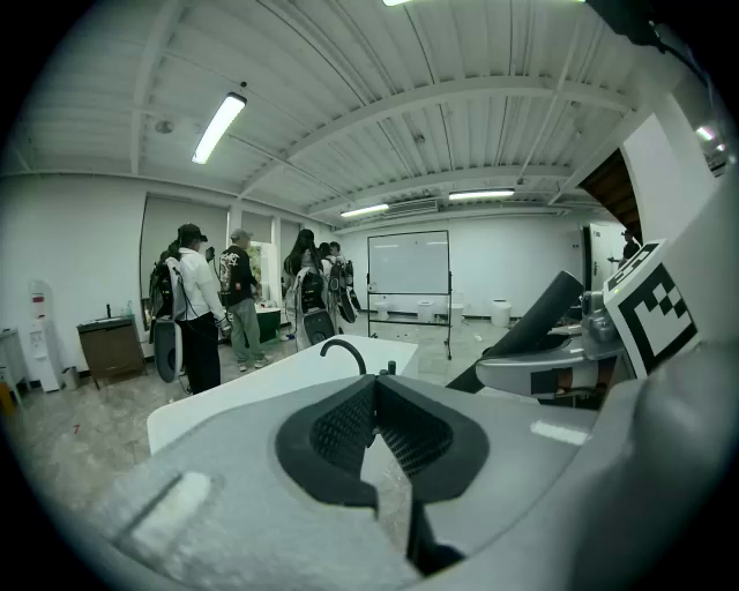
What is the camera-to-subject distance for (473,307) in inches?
144.85

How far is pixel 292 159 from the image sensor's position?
1.793 metres

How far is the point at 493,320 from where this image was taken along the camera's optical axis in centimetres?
321.7

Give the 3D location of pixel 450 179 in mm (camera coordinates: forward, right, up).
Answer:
(2378, 1245, 1818)

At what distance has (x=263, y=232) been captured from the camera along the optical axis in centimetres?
315.0

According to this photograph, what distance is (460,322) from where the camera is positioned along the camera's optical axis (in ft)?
10.940

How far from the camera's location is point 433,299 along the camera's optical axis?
3.829 m

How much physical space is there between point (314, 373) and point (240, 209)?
11.046 feet

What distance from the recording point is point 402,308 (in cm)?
419.5

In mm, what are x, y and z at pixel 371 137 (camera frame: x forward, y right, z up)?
(1736, -21, 1908)

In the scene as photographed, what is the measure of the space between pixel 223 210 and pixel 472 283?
5.242 m

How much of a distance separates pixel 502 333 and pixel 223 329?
3840 millimetres

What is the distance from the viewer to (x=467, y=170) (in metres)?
2.236

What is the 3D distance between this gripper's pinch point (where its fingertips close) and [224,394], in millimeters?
971

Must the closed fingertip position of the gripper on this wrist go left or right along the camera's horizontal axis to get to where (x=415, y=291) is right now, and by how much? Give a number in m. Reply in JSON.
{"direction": "right", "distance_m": 0.565}

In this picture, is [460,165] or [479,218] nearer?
[460,165]

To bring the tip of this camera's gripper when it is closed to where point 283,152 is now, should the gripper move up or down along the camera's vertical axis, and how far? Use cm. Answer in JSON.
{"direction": "up", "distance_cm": 189.9}

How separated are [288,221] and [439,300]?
3925 millimetres

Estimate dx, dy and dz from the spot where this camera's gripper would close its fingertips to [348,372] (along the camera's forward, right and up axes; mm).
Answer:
(792, -143, -380)

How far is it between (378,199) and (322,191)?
1188mm

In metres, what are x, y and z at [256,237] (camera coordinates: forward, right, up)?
(3.022, -2.300, 1.109)

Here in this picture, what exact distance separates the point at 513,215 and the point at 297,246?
14.286 ft

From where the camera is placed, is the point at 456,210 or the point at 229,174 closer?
the point at 229,174

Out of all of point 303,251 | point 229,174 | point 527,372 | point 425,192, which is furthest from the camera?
point 425,192

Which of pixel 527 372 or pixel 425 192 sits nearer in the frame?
pixel 527 372

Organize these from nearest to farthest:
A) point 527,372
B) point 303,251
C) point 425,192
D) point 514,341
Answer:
point 527,372
point 514,341
point 303,251
point 425,192

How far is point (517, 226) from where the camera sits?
10.205ft
